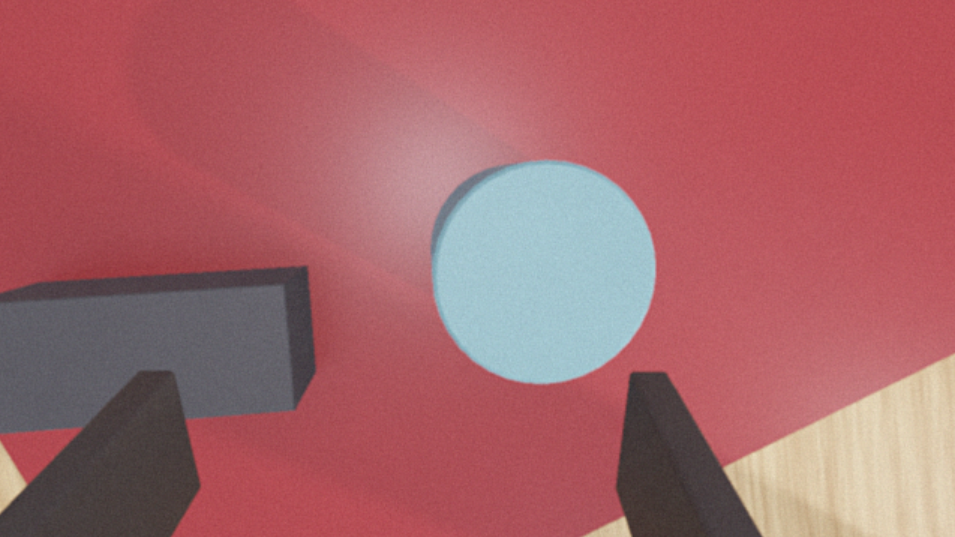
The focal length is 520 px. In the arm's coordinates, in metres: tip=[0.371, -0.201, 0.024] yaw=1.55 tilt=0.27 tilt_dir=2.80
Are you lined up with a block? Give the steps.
Block: at (132, 327)
Spot straight below the gripper: (415, 293)
Gap right in the picture ≈ -0.084 m
Gap up in the picture ≈ -0.001 m
Picture right, in the arm's axes = (cos(yaw), sin(yaw)) = (cos(1.55), sin(1.55)) = (0.021, 1.000)
Picture up, in the arm's axes = (-sin(yaw), cos(yaw)) = (-1.000, 0.021)
Move = gap right × picture right + gap up × picture up = -0.084 × (0.021, 1.000) + (-0.001) × (-1.000, 0.021) = (-0.001, -0.084) m
Target = tip + move = (0.371, -0.201) + (-0.001, -0.084) = (0.370, -0.285) m
Length of the move = √((-0.001)² + (-0.084)²) = 0.084 m
Lined up (within 0.02 m)? 0.084 ≥ 0.02, so no
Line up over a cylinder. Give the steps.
Cylinder: at (541, 269)
Spot straight below the gripper: (415, 293)
Gap right in the picture ≈ 0.036 m
Gap up in the picture ≈ 0.019 m
Picture right, in the arm's axes = (cos(yaw), sin(yaw)) = (cos(1.55), sin(1.55)) = (0.021, 1.000)
Picture up, in the arm's axes = (-sin(yaw), cos(yaw)) = (-1.000, 0.021)
Move = gap right × picture right + gap up × picture up = 0.036 × (0.021, 1.000) + 0.019 × (-1.000, 0.021) = (-0.018, 0.036) m
Target = tip + move = (0.371, -0.201) + (-0.018, 0.036) = (0.353, -0.165) m
Length of the move = √((-0.018)² + 0.036²) = 0.040 m
Lined up already (within 0.02 m)? 0.040 ≥ 0.02, so no
